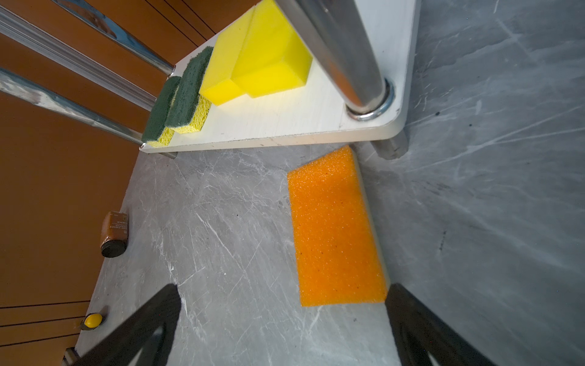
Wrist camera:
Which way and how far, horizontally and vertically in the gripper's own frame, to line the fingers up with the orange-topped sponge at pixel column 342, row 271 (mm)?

44 mm to the right and 41 mm down.

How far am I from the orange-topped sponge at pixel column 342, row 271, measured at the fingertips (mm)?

Approximately 75 mm.

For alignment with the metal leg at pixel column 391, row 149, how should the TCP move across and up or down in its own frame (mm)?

85 mm to the right and 33 mm up.

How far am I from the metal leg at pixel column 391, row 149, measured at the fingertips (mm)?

Approximately 128 mm.

